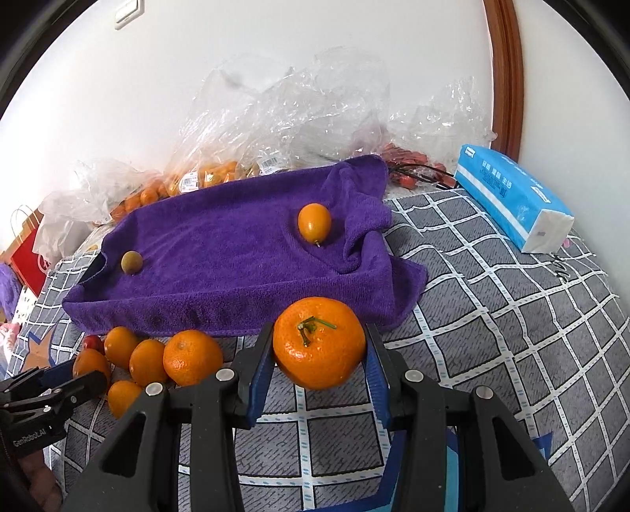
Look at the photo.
[request] nearer the camera? the small oval orange fruit seen at [314, 223] or the grey checked cover seen at [492, 299]
(a) the grey checked cover
(b) the small oval orange fruit
[reply] (a)
[request] Could you tell me how far apart the small oval orange fruit seen at [314, 223] and the grey checked cover seen at [492, 299] really are?
(a) 26.6 cm
(b) 16.1 cm
[reply] (b)
[request] Which is the more faraway one, point [505, 195] or the stemmed mandarin seen at [319, 343]?
(a) the stemmed mandarin seen at [319, 343]
(b) point [505, 195]
[reply] (b)
[request] When you look at this photo, can you tell me which of the two, the purple towel-lined tray seen at [221, 244] or point [290, 426], is positioned farther away from the camera that took it?
(a) the purple towel-lined tray seen at [221, 244]
(b) point [290, 426]
[reply] (a)
[request] Point [133, 203] is how far from the camera?
(a) 61.9 cm
(b) 36.8 cm
[reply] (b)
[request] closer to camera: point [460, 88] or point [437, 338]?
(a) point [437, 338]
(b) point [460, 88]
[reply] (a)
